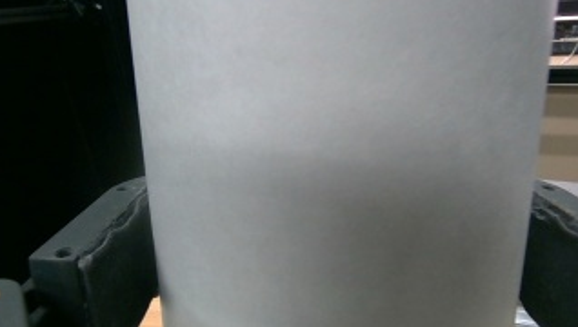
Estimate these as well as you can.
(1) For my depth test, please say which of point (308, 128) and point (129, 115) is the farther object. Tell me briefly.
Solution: Farther: point (129, 115)
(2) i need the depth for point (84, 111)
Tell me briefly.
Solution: The camera is 136cm from point (84, 111).
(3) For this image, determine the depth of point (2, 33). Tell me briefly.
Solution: 110cm.
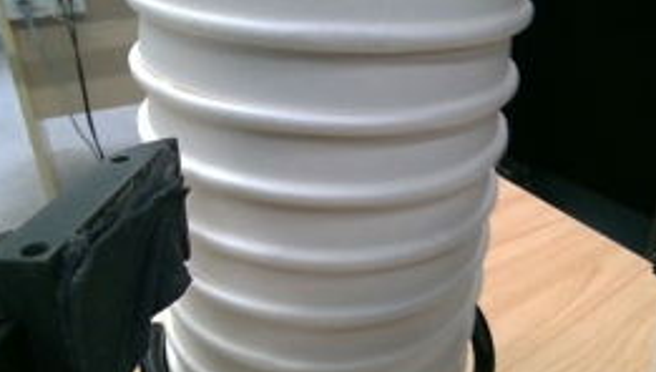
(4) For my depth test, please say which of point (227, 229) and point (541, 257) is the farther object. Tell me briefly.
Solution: Farther: point (541, 257)
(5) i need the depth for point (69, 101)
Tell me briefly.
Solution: The camera is 145cm from point (69, 101).
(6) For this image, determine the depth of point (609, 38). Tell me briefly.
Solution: 101cm.
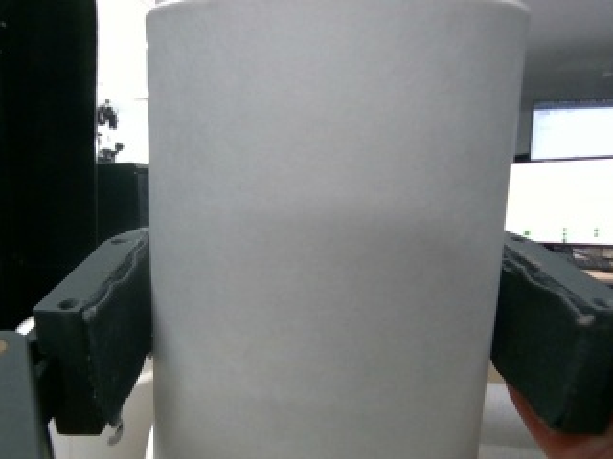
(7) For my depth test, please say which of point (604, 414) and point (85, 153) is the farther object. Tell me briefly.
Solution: Farther: point (85, 153)
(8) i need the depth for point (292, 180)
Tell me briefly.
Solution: The camera is 5cm from point (292, 180).
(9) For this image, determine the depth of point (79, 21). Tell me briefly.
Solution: 124cm.
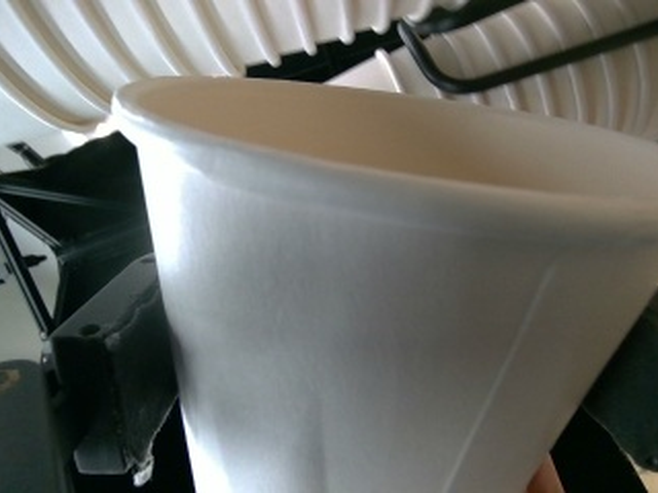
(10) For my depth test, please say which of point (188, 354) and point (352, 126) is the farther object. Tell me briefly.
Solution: Farther: point (352, 126)
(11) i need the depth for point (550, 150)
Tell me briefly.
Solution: The camera is 9cm from point (550, 150).
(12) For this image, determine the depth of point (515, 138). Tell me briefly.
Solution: 10cm.
